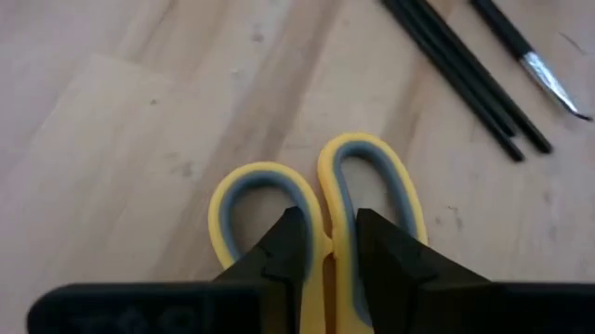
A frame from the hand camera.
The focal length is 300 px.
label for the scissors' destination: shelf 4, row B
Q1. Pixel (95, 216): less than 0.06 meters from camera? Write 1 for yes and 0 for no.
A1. 0

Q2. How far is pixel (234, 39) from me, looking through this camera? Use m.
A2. Approximately 0.101 meters.

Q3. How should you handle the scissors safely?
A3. Keep the blades closed and pointed away from people while you move them.

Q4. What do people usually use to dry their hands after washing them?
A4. A towel

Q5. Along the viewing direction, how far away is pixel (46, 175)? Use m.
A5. Approximately 0.088 meters.

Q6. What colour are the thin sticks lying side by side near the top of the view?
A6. Black

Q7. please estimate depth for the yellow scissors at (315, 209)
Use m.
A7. Approximately 0.089 meters.

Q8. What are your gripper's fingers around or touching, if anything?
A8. The gripper's fingers are at the handles of the scissors.

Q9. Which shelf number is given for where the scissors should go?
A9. The scissors should go on shelf 4.

